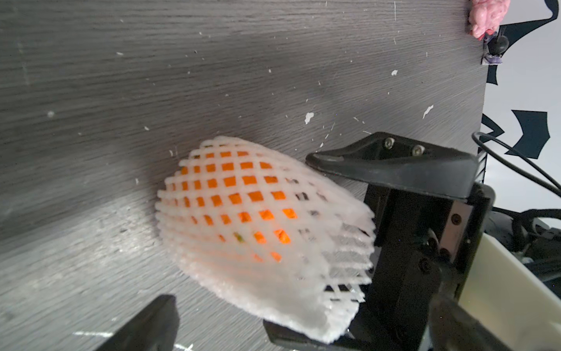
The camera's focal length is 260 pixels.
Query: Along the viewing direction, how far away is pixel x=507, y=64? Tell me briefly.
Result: Roughly 51.6 cm.
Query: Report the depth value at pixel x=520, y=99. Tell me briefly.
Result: It's 51.8 cm away.
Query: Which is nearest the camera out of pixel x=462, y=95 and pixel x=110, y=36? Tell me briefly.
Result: It's pixel x=110, y=36.
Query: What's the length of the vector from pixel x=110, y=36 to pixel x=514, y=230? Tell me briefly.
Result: Around 26.1 cm, point to point.
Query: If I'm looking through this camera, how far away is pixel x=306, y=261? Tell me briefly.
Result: I'd say 10.1 cm.
